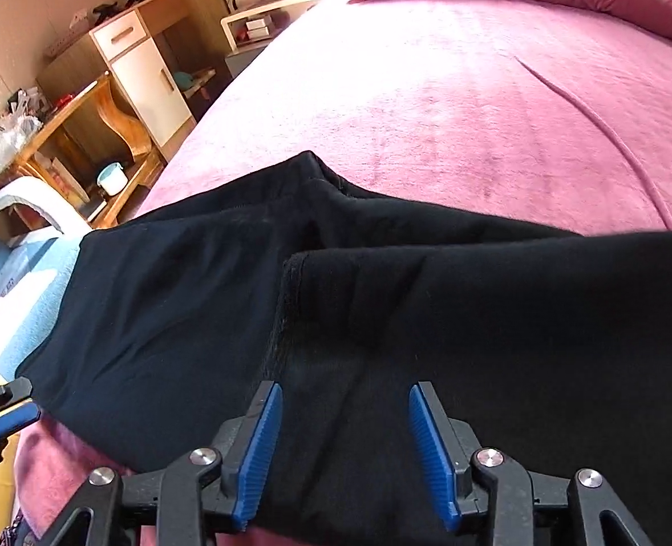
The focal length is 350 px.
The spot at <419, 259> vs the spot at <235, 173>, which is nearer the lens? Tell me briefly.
The spot at <419, 259>, it seems.

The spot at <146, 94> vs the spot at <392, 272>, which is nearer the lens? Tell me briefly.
The spot at <392, 272>, it seems.

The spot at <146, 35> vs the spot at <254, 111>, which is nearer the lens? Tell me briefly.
The spot at <254, 111>, it seems.

